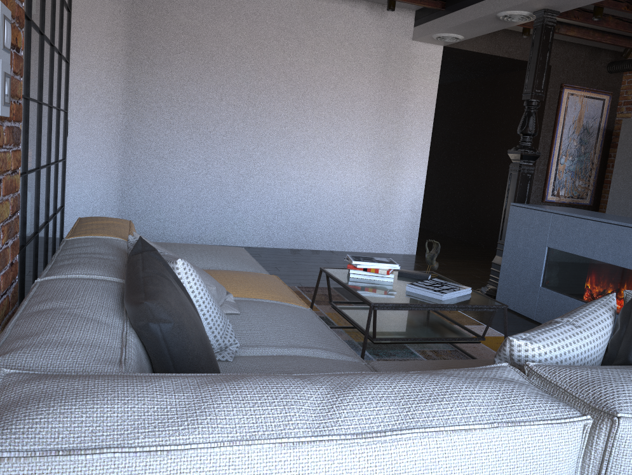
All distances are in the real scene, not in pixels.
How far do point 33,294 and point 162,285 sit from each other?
0.36 meters

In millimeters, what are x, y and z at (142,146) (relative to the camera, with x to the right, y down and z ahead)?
(-1728, -905, 5609)

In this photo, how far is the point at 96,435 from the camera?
78 centimetres

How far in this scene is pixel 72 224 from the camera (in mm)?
5531

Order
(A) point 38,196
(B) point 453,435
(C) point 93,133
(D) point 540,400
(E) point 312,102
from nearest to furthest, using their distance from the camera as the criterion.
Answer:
1. (B) point 453,435
2. (D) point 540,400
3. (A) point 38,196
4. (C) point 93,133
5. (E) point 312,102

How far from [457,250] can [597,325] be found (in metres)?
6.08

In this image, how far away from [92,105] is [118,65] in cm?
46

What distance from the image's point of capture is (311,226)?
6296 mm

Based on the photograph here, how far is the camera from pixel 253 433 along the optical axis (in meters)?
0.85

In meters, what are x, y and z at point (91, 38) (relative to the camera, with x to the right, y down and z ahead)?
(-2.12, -1.87, 5.31)

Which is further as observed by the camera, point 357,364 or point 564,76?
point 564,76

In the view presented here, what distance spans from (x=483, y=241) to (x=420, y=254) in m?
1.62

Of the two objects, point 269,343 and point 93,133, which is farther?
point 93,133

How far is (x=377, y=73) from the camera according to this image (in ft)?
20.4

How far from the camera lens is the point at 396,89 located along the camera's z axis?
632 centimetres

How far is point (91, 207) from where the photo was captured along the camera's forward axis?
5559 mm

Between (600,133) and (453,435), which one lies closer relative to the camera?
(453,435)

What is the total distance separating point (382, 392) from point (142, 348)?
614mm

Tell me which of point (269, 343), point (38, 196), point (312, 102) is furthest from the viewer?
point (312, 102)

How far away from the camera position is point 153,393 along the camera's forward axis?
88 centimetres

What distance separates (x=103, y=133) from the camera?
5479 mm

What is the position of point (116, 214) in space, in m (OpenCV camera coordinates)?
(-2.00, -0.23, 5.64)

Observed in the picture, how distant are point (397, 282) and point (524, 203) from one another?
6.43 ft
